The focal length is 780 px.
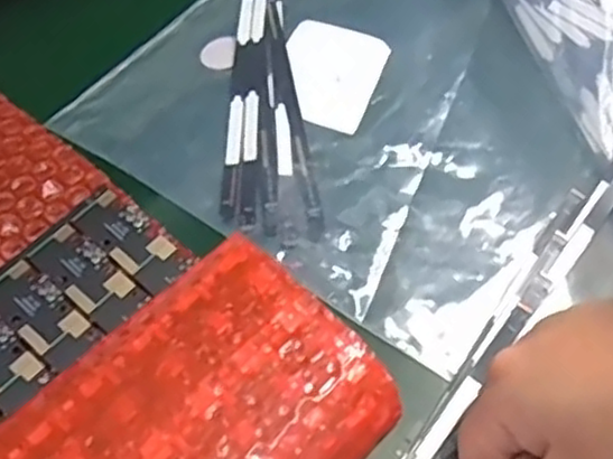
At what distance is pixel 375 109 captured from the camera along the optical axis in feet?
1.210

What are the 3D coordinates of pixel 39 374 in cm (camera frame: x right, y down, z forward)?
(-10.0, 5.4, 30.4)

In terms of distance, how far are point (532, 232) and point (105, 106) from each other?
204mm

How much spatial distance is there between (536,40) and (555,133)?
57mm

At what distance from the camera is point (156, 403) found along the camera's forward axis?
27.5cm

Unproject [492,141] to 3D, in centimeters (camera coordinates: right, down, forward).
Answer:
(8.8, -4.2, 36.2)

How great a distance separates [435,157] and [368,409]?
13.0 cm

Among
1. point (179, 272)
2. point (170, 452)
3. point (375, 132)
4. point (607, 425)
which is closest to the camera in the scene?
point (607, 425)

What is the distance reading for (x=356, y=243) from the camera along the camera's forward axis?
332 mm

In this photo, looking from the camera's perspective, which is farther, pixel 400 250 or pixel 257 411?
pixel 400 250

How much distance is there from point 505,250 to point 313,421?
0.119m

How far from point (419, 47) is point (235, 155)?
0.111m

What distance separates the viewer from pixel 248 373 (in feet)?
0.908

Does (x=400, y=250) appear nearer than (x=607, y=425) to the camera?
No

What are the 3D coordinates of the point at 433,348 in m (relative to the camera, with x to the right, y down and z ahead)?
(0.051, 0.048, 0.313)

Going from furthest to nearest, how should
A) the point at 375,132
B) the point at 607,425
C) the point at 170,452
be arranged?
the point at 375,132 > the point at 170,452 > the point at 607,425

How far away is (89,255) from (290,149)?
99 mm

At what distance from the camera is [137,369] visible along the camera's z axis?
28.5cm

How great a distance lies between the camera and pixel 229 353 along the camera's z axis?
0.922 feet

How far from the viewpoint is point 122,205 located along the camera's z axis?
33.7 cm

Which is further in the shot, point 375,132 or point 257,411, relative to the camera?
point 375,132

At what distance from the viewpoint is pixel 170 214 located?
0.337m

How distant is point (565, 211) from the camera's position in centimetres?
33.6
